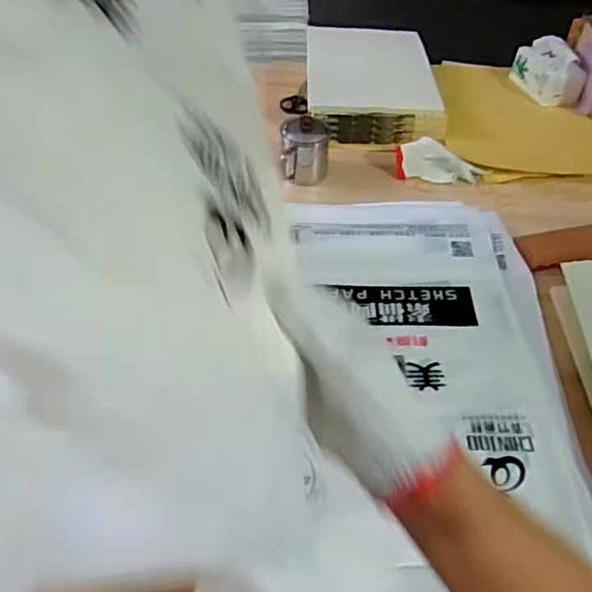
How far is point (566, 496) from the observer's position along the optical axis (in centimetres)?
65.9

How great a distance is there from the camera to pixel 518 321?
2.754ft

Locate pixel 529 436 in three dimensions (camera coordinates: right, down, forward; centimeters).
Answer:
(27.7, 16.6, 71.3)

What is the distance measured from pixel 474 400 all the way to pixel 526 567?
1.420 feet

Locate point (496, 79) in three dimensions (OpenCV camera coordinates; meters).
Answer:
(0.453, -0.490, 1.309)

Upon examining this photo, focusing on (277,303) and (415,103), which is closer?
(277,303)

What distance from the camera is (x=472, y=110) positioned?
1.374 m

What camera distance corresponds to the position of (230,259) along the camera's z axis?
0.301 meters

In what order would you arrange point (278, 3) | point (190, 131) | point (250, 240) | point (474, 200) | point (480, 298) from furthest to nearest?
point (278, 3), point (474, 200), point (480, 298), point (250, 240), point (190, 131)

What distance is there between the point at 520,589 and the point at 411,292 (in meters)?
0.566

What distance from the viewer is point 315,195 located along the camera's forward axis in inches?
42.25

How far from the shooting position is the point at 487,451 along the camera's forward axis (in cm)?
70.4

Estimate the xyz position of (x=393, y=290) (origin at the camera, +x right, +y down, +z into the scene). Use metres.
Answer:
(0.144, -0.009, 0.881)

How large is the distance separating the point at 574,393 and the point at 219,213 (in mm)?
653

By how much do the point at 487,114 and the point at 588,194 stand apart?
1.082 feet

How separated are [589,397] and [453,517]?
50.6 centimetres

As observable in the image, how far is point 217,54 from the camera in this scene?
40.5cm

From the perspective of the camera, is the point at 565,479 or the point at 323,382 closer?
the point at 323,382

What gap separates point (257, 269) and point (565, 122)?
1.098m

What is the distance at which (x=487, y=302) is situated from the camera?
856 mm

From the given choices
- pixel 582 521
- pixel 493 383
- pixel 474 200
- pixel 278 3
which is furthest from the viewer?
pixel 278 3

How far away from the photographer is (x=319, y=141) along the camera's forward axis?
1033 mm

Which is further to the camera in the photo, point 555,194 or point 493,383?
point 555,194
